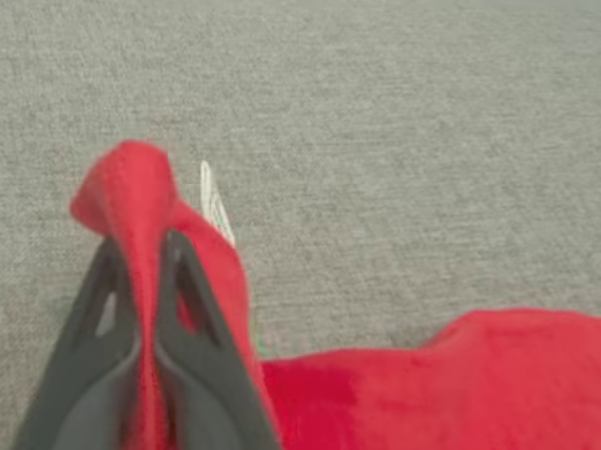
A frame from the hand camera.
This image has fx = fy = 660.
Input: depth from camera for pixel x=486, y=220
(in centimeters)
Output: 19.4 centimeters
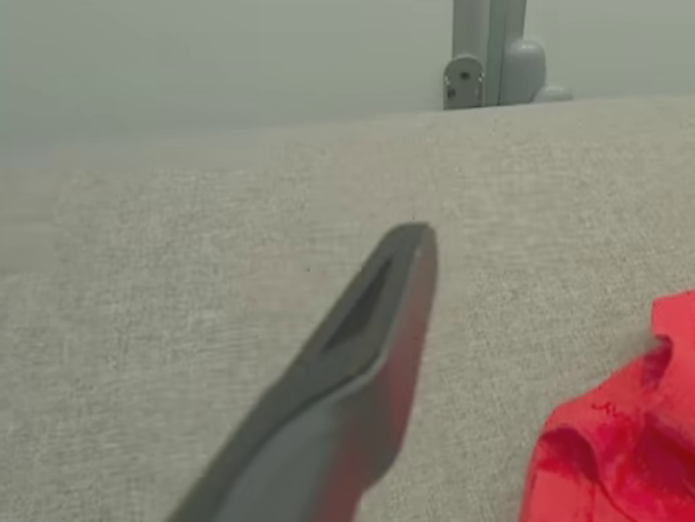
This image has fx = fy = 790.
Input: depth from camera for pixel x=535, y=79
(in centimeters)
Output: 71.6 centimeters
